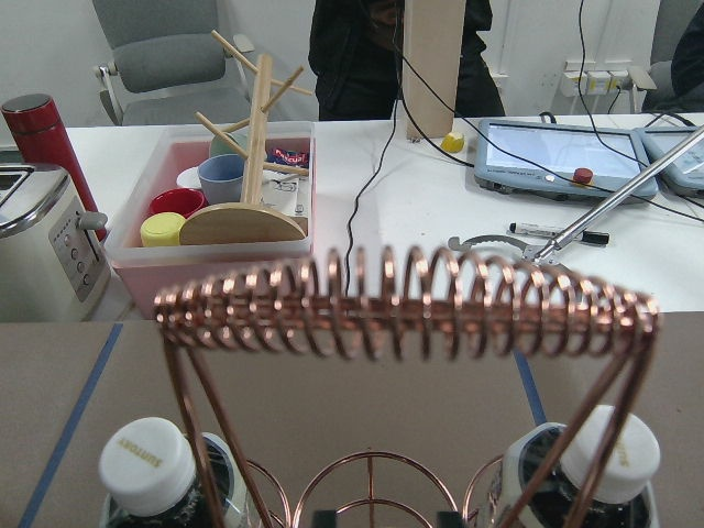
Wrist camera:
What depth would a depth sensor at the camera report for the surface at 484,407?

approximately 44 cm

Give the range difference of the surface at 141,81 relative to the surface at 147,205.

approximately 133 cm

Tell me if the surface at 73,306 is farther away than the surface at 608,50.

no

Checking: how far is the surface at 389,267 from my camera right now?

approximately 9 cm

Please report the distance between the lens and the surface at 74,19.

approximately 206 cm

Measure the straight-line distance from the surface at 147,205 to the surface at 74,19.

approximately 186 cm

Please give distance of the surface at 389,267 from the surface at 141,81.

approximately 223 cm

